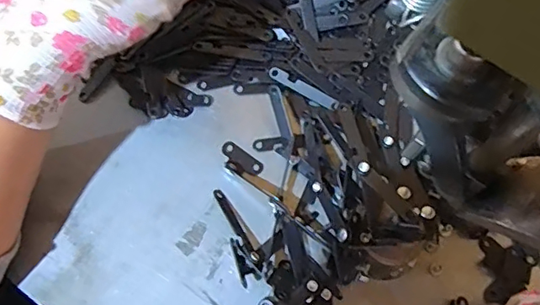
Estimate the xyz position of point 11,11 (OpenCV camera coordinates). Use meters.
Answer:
(-0.115, -0.063, 0.230)

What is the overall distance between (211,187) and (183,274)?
0.179 ft

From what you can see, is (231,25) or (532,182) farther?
(231,25)

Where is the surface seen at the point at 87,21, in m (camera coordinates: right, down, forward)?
(-0.082, -0.059, 0.233)

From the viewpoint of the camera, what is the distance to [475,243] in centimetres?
32.0

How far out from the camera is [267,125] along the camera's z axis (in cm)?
33.5

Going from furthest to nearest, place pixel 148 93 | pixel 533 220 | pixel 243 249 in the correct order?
pixel 148 93 > pixel 243 249 > pixel 533 220

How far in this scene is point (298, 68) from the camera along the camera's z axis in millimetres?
347

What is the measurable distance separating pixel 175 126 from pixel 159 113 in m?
0.013

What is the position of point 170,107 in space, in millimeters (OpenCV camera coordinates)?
(-65, -29, 335)

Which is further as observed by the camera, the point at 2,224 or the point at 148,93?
the point at 148,93

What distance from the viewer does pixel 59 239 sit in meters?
0.304

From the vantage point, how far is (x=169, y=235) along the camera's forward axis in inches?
12.13

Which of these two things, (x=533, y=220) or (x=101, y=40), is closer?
(x=533, y=220)

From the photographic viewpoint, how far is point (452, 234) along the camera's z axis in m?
0.321

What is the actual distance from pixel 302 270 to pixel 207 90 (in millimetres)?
133

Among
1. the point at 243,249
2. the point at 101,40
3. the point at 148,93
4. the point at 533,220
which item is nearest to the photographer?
the point at 533,220

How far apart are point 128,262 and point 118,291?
0.056 feet

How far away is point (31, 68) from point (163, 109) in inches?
4.28

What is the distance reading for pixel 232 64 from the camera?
1.135 ft

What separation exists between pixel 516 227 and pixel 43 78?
208mm

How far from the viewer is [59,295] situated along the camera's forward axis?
0.957 feet

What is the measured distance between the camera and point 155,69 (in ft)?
1.120
